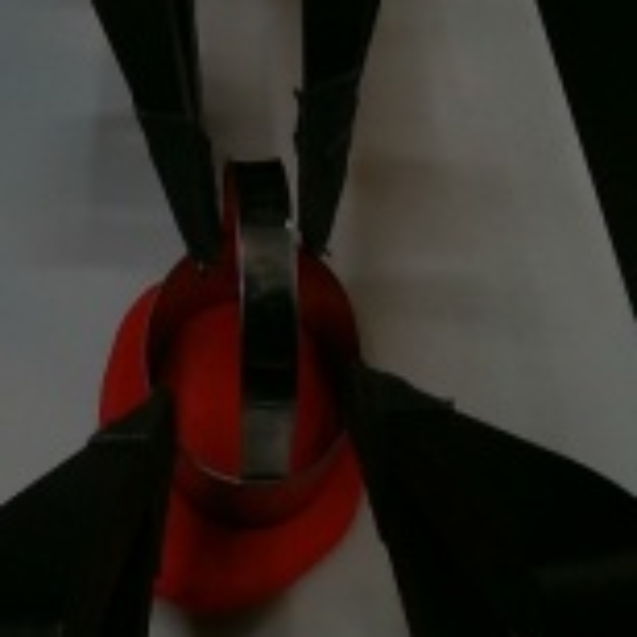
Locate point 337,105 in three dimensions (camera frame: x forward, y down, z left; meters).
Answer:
(0.156, -0.038, -0.004)

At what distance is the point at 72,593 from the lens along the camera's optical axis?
7.2 cm

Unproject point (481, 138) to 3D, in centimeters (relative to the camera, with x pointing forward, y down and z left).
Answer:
(26.4, -5.4, -6.4)

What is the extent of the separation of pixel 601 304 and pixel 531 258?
27 millimetres

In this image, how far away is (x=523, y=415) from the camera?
21.9 cm

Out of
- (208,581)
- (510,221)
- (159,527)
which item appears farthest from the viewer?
(510,221)

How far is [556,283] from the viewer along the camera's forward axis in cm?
24.2

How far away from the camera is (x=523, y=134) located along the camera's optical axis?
10.57 inches

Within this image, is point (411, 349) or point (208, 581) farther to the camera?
point (411, 349)

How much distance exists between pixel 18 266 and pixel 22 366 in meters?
0.029

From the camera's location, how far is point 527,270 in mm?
242

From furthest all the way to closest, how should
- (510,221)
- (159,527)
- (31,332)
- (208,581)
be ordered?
(510,221) → (31,332) → (208,581) → (159,527)

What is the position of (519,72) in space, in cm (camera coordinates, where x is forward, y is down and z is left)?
(28.2, -7.8, -8.4)

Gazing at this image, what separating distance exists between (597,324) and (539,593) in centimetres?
17.8

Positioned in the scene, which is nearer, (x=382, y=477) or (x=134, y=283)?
(x=382, y=477)

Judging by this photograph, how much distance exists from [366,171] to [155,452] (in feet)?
0.497

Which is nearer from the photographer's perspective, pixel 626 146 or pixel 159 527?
pixel 159 527

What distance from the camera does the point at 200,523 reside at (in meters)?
0.166

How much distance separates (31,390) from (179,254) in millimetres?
60

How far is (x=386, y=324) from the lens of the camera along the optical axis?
0.734ft

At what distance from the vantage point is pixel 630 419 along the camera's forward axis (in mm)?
225

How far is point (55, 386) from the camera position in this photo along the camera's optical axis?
0.639 ft

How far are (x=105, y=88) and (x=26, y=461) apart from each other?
11.6 cm
